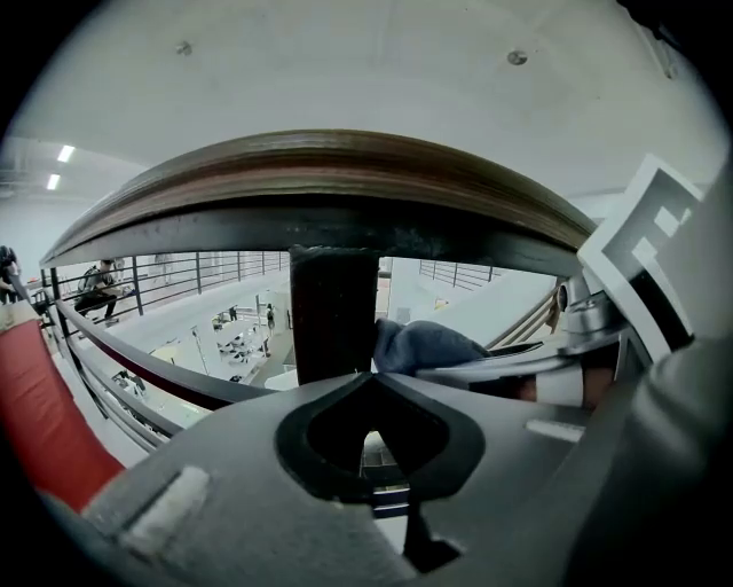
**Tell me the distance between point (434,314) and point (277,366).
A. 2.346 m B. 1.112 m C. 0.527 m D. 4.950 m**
D.

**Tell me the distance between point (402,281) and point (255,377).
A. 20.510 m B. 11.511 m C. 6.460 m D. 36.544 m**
C.

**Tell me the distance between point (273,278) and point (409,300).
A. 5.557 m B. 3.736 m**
A.

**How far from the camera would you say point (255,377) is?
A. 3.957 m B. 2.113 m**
A.

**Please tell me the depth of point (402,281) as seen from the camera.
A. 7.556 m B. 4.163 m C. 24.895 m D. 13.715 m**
A.

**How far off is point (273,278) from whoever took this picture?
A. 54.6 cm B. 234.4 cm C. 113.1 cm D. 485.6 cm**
D.

